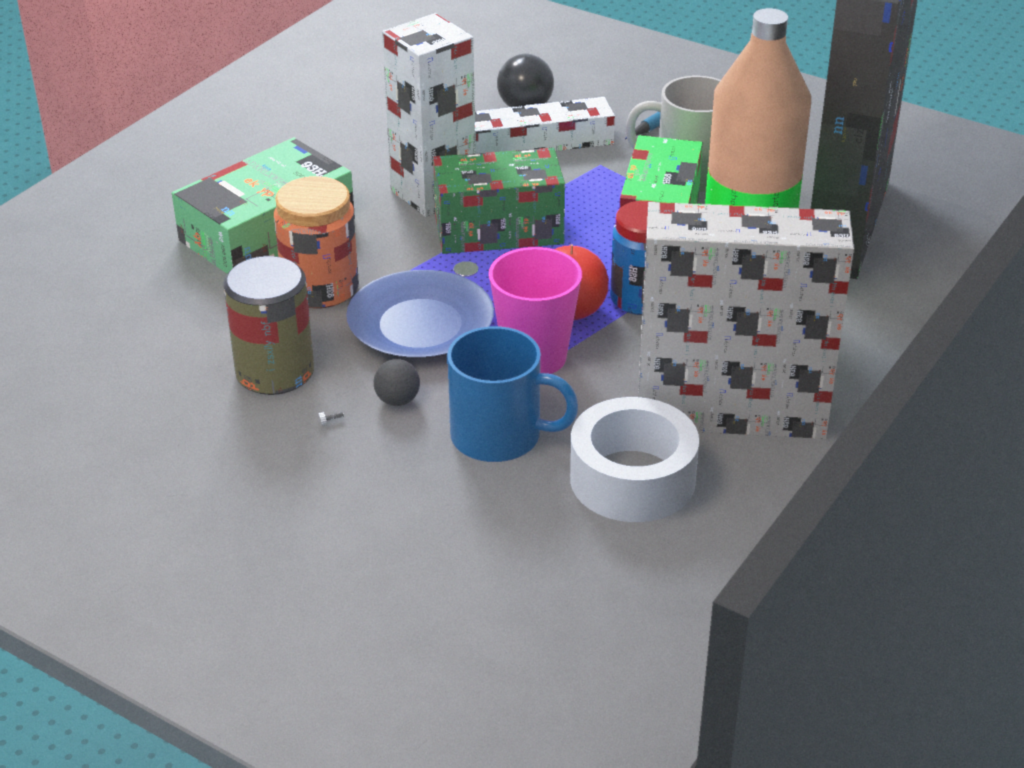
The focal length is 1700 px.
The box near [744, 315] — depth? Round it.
1.4m

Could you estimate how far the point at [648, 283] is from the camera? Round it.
1.4m

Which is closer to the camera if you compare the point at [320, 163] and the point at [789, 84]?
the point at [789, 84]

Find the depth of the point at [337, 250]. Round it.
1.6m

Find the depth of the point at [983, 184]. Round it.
1.9m

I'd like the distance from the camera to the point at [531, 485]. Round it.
1.5m

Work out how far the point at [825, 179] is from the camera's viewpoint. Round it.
1.7m

